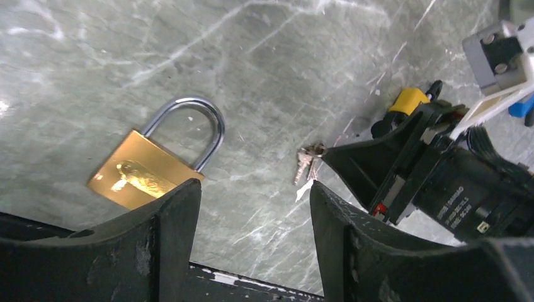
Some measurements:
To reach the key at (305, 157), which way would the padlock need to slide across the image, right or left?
right
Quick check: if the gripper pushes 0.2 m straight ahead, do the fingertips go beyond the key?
yes
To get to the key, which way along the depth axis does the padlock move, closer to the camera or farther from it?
farther
